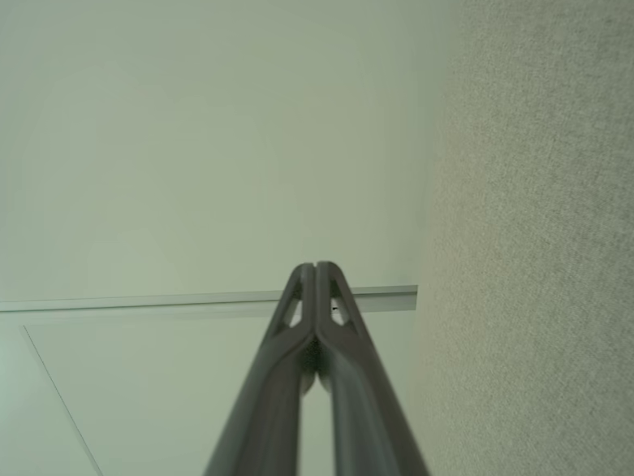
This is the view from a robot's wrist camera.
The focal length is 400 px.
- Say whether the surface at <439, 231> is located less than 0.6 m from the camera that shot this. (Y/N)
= Y
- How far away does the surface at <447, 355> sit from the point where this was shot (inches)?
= 11.9
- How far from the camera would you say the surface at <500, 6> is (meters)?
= 0.206
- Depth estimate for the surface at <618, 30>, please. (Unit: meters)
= 0.139
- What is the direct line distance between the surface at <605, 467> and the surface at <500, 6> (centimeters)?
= 21.8
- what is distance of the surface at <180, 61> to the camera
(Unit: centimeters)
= 46.6
